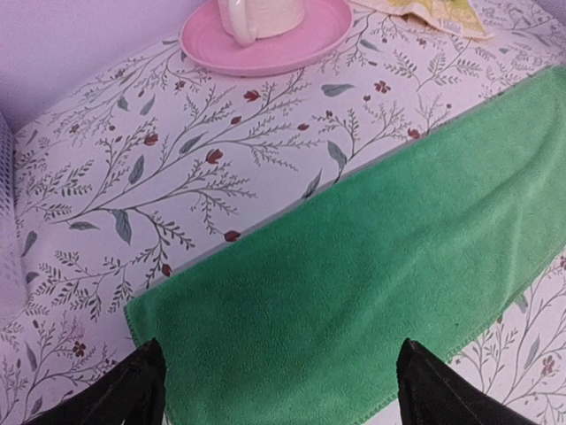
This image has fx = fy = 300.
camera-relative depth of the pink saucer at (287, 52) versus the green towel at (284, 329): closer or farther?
farther
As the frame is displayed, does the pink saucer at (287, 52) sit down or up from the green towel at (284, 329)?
up
